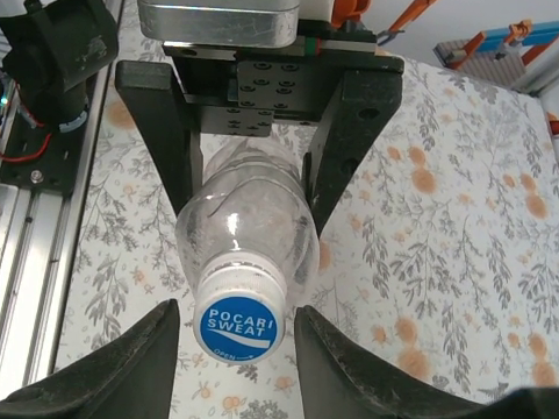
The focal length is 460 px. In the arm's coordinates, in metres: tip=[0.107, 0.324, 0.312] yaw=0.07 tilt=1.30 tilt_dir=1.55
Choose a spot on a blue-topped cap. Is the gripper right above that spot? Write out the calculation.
Blue-topped cap: pixel (238, 327)
Where the gripper would land: (235, 314)
Gap right in the picture ~ 0.000 m
Gap up in the picture ~ -0.006 m
Picture right, in the arm's axes = (cos(yaw), sin(yaw)) = (cos(0.07), sin(0.07)) = (0.998, 0.070)
Picture up, in the arm's axes = (-sin(yaw), cos(yaw)) = (-0.070, 0.998)
Move = gap right * picture right + gap up * picture up = 0.000 * (0.998, 0.070) + (-0.006) * (-0.070, 0.998) = (0.000, -0.006) m
Goal = tip + move = (0.107, 0.324) + (0.000, -0.006) = (0.107, 0.318) m
Length of the move = sqrt(0.000**2 + (-0.006)**2) = 0.006 m
Lined up (within 0.02 m)? 0.006 < 0.02, so yes
